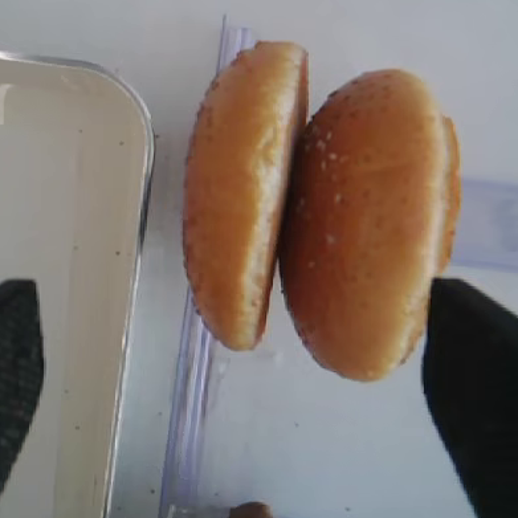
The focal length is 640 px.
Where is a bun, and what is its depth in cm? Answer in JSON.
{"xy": [252, 115], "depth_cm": 15.9}
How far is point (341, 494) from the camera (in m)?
0.264
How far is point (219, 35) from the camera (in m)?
0.249
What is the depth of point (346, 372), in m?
0.181
